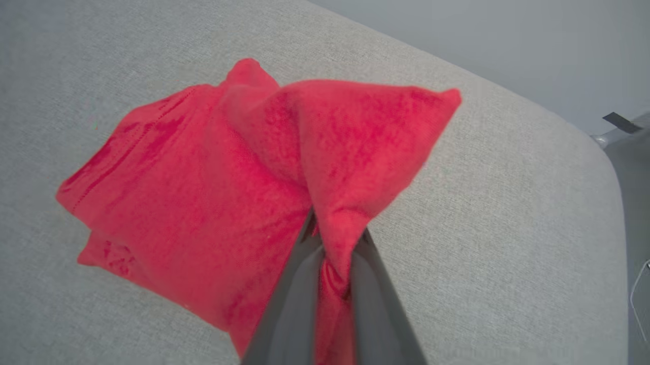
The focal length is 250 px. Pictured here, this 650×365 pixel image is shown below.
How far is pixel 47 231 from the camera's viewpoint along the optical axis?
0.604 feet

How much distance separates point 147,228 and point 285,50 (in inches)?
8.61

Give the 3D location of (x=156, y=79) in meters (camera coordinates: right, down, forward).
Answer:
(-0.159, -0.098, 0.233)

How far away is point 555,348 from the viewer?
0.658 ft

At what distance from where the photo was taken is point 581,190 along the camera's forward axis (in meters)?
0.27

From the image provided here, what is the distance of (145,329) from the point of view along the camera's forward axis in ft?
0.57

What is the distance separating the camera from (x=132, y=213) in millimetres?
155

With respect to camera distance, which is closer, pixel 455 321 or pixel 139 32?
pixel 455 321

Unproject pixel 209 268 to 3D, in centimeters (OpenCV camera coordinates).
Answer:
(-5.9, 4.5, 12.9)

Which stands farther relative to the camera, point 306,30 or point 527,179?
point 306,30

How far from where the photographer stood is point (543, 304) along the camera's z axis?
0.694ft

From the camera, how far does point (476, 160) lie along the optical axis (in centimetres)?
25.3

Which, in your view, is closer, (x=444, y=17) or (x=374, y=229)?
(x=374, y=229)

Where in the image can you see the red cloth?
(214,192)

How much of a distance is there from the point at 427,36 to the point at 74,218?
0.56 meters

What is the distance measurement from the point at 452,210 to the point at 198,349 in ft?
0.77

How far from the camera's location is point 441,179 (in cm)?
23.8

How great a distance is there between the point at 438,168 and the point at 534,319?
153 mm
